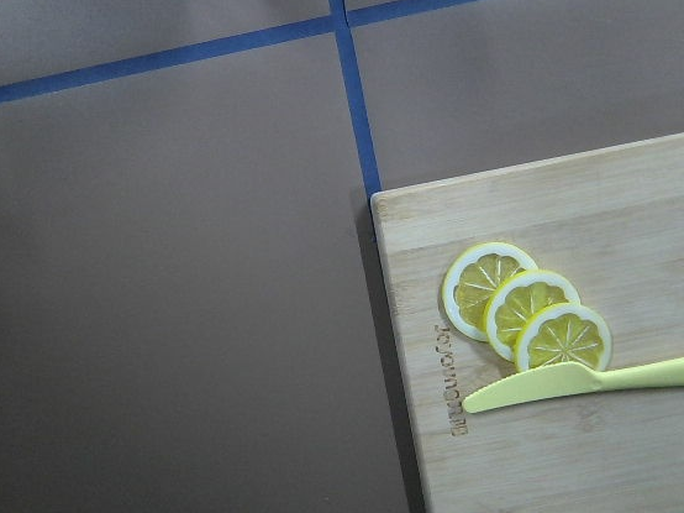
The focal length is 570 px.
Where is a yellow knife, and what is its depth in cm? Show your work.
Position in the image: (562, 378)
Edges: (570, 362), (574, 393)
Apparent size = sqrt((574 - 570)^2 + (393 - 362)^2) = 31 px
Real size ≈ 1.9 cm
Distance = focal length * real size / apparent size = 570 * 1.9 / 31 = 34.9 cm
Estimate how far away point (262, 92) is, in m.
0.347
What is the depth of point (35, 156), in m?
0.350
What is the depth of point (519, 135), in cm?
34.6
